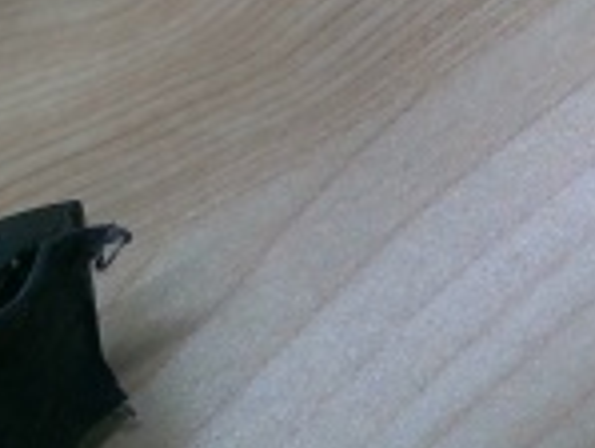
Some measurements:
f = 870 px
(1) Determine whether the spot at pixel [65, 86] or the spot at pixel [589, 322] is closer to the camera.
Solution: the spot at pixel [589, 322]
(2) Determine whether the spot at pixel [441, 290] or the spot at pixel [289, 10] is closer to the camera.
Solution: the spot at pixel [441, 290]
(3) Find the depth of the spot at pixel [101, 306].
Solution: 10.6 cm
(4) Is it more than 7 cm from the camera to the spot at pixel [133, 394]? (Y/N)
Solution: Y
(5) Give me the range from the camera to the spot at pixel [453, 262].
Solution: 10.4 cm
(6) Distance between the spot at pixel [441, 290] and the spot at pixel [65, 86] please
Solution: 5.8 cm
(7) In the actual world, the spot at pixel [289, 10] is how far from the spot at pixel [453, 262]?
Solution: 4.5 cm
